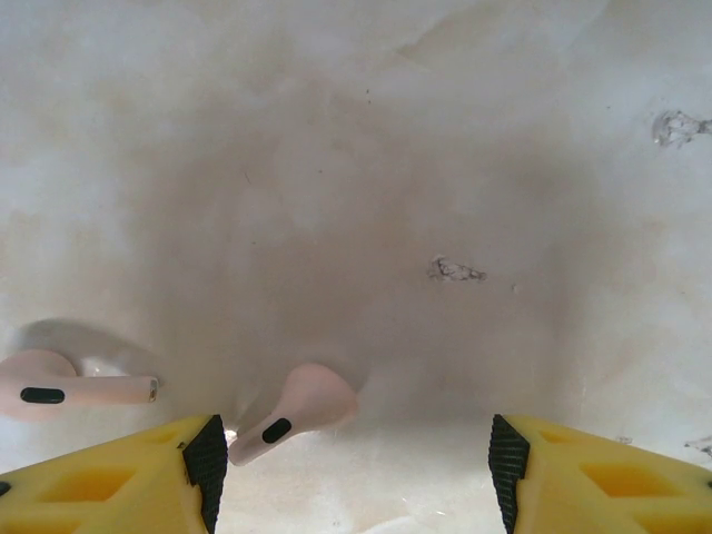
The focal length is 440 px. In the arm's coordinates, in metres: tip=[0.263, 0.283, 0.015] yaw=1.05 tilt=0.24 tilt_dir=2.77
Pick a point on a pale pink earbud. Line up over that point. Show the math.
Pale pink earbud: pixel (317, 399)
Going straight down, the gripper lands at: (360, 418)
Error right in the picture ≈ -0.008 m
Error up in the picture ≈ 0.007 m
Picture right, in the arm's axes = (cos(yaw), sin(yaw)) = (cos(1.05), sin(1.05)) = (0.498, 0.867)
Picture up, in the arm's axes = (-sin(yaw), cos(yaw)) = (-0.867, 0.498)
Move = error right × picture right + error up × picture up = -0.008 × (0.498, 0.867) + 0.007 × (-0.867, 0.498) = (-0.010, -0.003) m
Target = tip + move = (0.263, 0.283) + (-0.010, -0.003) = (0.253, 0.280) m
Length of the move = √((-0.010)² + (-0.003)²) = 0.010 m
Lined up before the move (within 0.02 m)? 0.010 < 0.02, so yes
